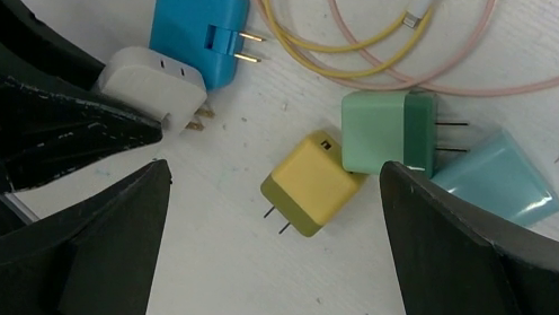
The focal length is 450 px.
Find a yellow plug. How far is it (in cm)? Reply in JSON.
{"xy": [310, 185], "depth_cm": 23.6}
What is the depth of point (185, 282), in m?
0.319
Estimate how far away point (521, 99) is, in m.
0.211
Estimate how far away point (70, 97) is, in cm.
21.0
